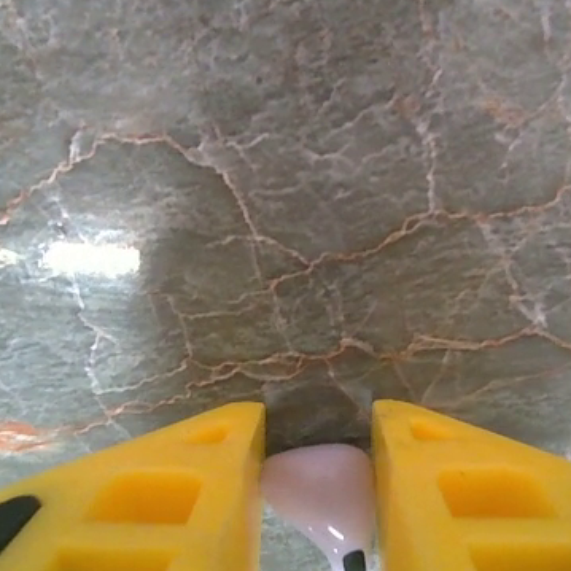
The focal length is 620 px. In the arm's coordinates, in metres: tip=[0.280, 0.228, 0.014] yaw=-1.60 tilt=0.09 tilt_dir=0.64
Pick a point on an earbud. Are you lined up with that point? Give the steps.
Earbud: at (317, 485)
Where the gripper would land: (320, 427)
Error right in the image ~ -0.001 m
Error up in the image ~ -0.003 m
Image right, in the arm's axes = (cos(yaw), sin(yaw)) = (cos(-1.60), sin(-1.60)) = (-0.029, -1.000)
Image up, in the arm's axes = (-sin(yaw), cos(yaw)) = (1.000, -0.029)
Move = error right * image right + error up * image up = -0.001 * (-0.029, -1.000) + (-0.003) * (1.000, -0.029) = (-0.003, 0.001) m
New position = tip + move = (0.280, 0.228) + (-0.003, 0.001) = (0.277, 0.229) m
Length of the move = sqrt((-0.003)**2 + 0.001**2) = 0.003 m
Lined up (within 0.02 m)? 0.003 < 0.02, so yes
